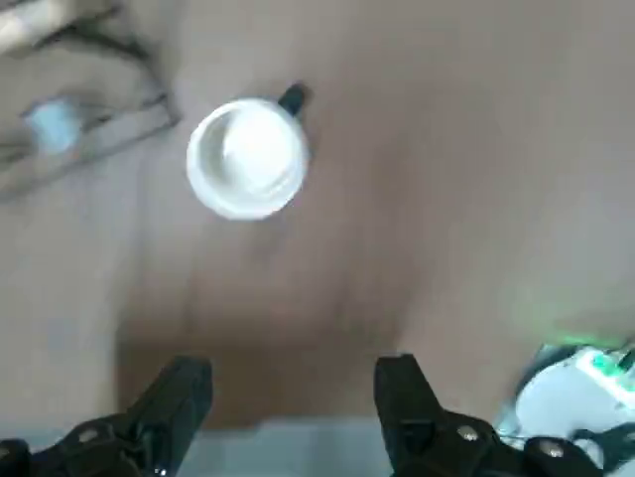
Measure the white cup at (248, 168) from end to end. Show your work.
Physical size ≈ 9.8 cm
Edges: (244, 99), (251, 219)
Size in pixels = √((251 - 244)² + (219 - 99)²) = 120 px
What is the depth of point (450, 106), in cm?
41.2
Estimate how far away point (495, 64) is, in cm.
40.3
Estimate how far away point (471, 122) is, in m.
0.42
